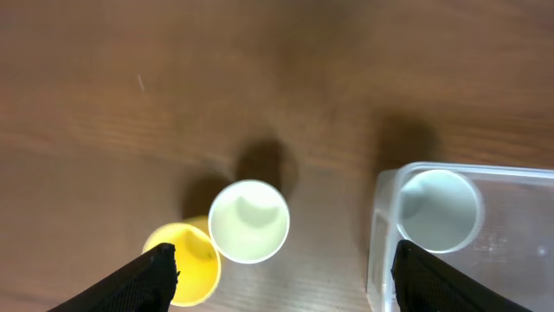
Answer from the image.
- TCP to the container at (506,258) along tool axis (millimetres): 180
- EE-frame delta to the yellow cup at (201,273) (millimetres; positive means left and up and forward): [86, -182, 152]
- fingertips to the white cup at (248,217) (millimetres): 256
- the container at (506,258) horizontal offset from tool tip (millimetres; positive means left): -278
- Hand cam up/down from the gripper axis for the container at (506,258): down
